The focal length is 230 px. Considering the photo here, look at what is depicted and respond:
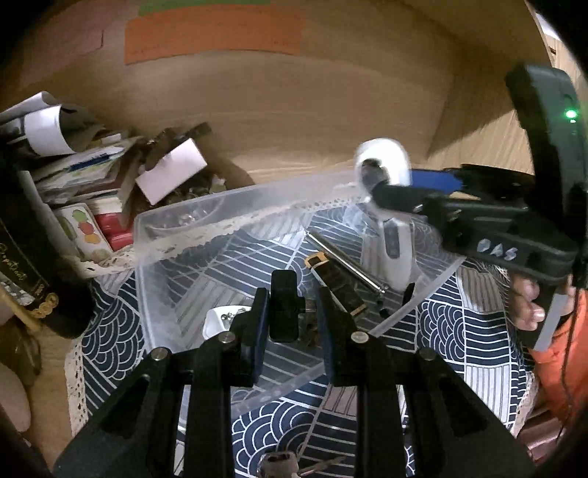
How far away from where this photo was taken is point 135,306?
0.532ft

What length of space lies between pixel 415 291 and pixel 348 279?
0.268ft

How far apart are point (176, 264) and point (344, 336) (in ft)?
0.609

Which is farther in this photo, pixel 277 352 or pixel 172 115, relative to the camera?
pixel 172 115

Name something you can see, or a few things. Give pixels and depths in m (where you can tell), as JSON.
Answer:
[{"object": "metal rod", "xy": [345, 262], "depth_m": 0.227}, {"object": "blue patterned cloth", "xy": [441, 323], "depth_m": 0.196}, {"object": "clear plastic bin", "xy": [206, 210]}, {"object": "key", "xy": [279, 463]}, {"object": "small black plug-shaped gadget", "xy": [283, 306], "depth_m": 0.118}]

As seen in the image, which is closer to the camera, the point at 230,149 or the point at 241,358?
the point at 241,358

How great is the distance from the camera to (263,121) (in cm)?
26.0

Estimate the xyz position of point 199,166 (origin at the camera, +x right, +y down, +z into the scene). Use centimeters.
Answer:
(-9.2, -7.1, 20.0)

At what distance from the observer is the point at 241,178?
0.306 meters

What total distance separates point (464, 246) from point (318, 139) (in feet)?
0.890

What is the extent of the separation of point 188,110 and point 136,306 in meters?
0.218

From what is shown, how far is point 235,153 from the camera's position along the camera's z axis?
27.8cm

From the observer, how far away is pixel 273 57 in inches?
7.96

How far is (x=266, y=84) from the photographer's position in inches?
8.88

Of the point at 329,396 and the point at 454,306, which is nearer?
the point at 329,396

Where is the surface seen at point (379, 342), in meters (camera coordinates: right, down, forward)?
(0.032, 0.039, 0.074)

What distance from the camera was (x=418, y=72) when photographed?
0.844 feet

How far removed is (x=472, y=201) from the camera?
0.311 ft
